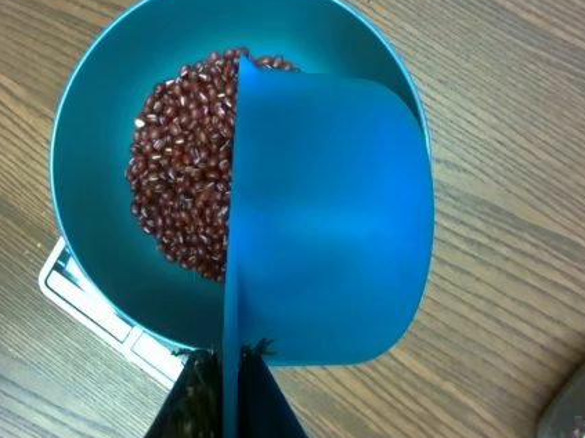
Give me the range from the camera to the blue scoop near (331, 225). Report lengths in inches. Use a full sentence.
The camera sees the blue scoop near (331, 225) at a depth of 3.9 inches.
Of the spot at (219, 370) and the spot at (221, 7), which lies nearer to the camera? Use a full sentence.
Between the spot at (219, 370) and the spot at (221, 7), the lens is nearest to the spot at (219, 370).
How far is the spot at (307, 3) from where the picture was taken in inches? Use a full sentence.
Along the camera's viewing axis, the spot at (307, 3) is 7.6 inches out.
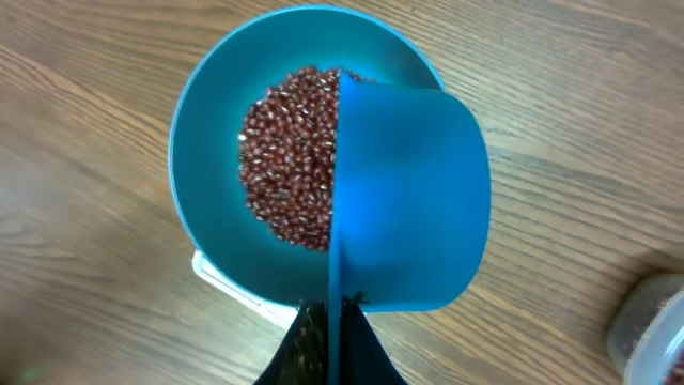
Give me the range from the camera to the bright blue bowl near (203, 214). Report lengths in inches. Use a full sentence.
The camera sees the bright blue bowl near (203, 214) at a depth of 8.6 inches.
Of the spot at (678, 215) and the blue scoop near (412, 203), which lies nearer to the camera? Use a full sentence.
Between the spot at (678, 215) and the blue scoop near (412, 203), the lens is nearest to the blue scoop near (412, 203).
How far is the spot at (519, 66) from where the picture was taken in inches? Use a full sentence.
Along the camera's viewing axis, the spot at (519, 66) is 10.1 inches out.
